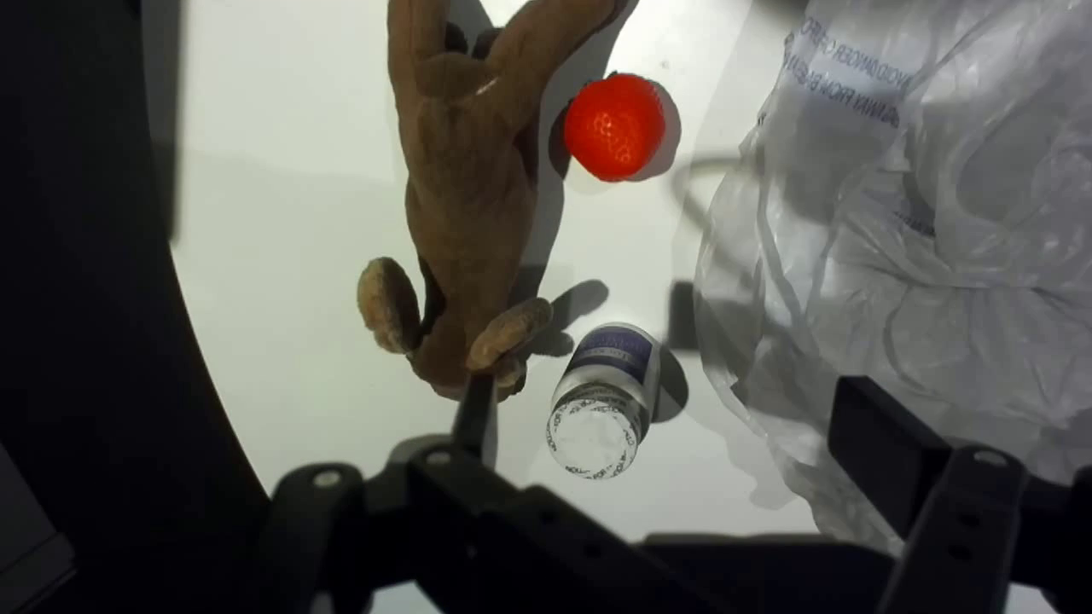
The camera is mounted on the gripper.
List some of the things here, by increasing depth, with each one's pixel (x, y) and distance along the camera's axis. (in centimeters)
brown animal figurine: [467, 124]; 22.9 cm
red fruit: [614, 126]; 26.0 cm
white plastic bag: [908, 207]; 27.2 cm

